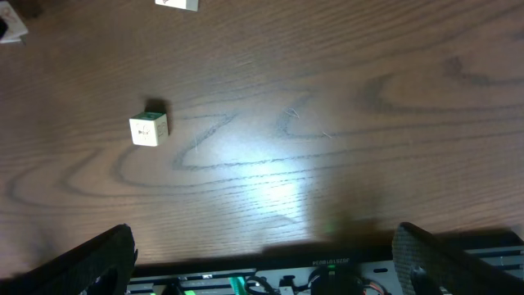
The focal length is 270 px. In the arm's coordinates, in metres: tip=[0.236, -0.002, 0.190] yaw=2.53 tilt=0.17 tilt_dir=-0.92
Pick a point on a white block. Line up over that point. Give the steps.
White block: pixel (148, 123)
Spot straight below the gripper: (291, 109)
Offset right in the image ~ -0.151 m
Offset up in the image ~ -0.015 m
Image right, in the arm's axes = (cos(yaw), sin(yaw)) = (cos(2.53), sin(2.53)) = (-0.819, 0.574)
Image up, in the arm's axes = (-sin(yaw), cos(yaw)) = (-0.574, -0.819)
Move = offset right * image right + offset up * image up = -0.151 * (-0.819, 0.574) + (-0.015) * (-0.574, -0.819) = (0.132, -0.074) m
Target = tip + move = (0.236, -0.002) + (0.132, -0.074) = (0.368, -0.076) m
Distance to move = sqrt(0.132**2 + (-0.074)**2) = 0.151 m
Lined up before the move (within 0.02 m)? 0.151 >= 0.02, so no
